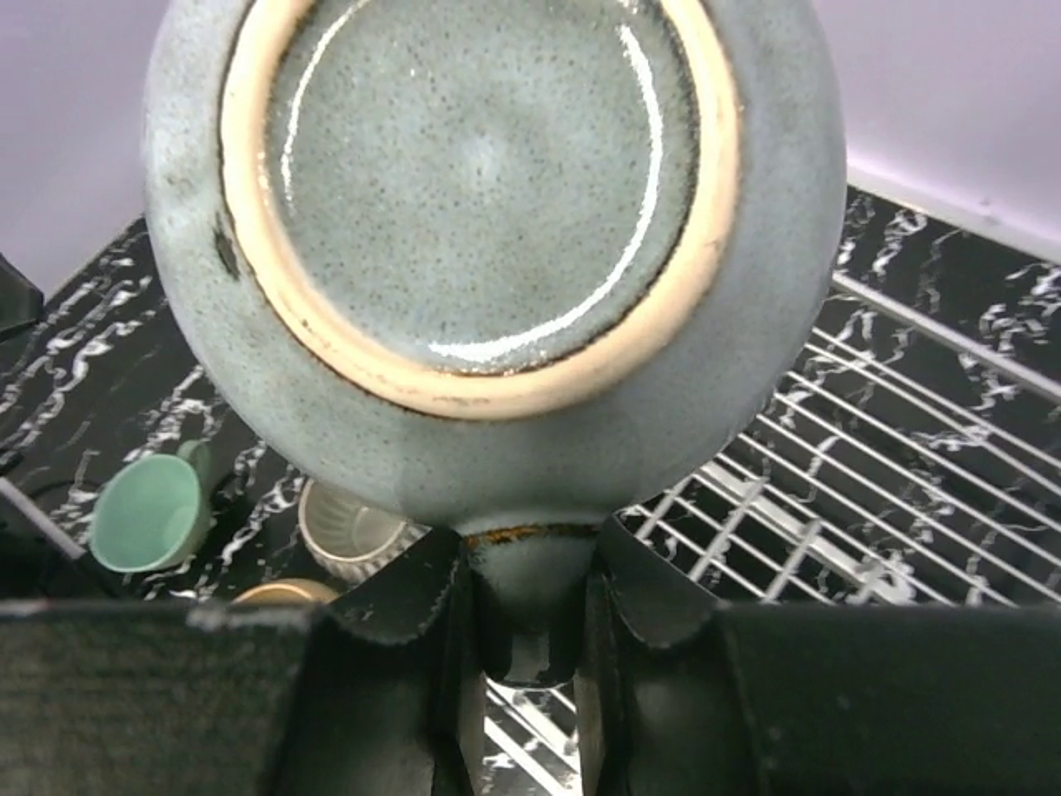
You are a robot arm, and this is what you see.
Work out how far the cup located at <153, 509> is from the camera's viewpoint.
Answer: 533mm.
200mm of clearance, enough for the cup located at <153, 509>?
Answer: Yes.
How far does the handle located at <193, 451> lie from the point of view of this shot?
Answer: 549mm.
